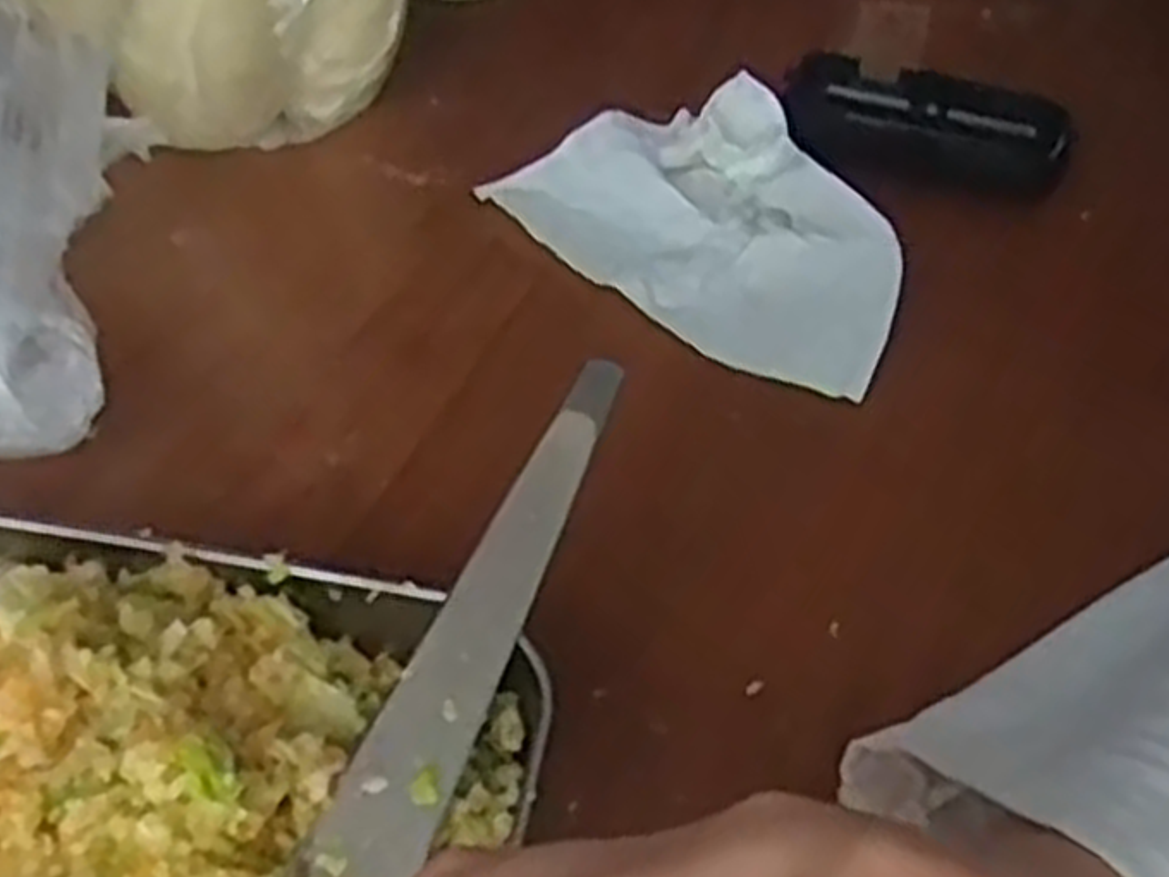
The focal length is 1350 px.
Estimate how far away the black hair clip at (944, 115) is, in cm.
54.0
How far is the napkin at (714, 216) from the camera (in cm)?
45.9
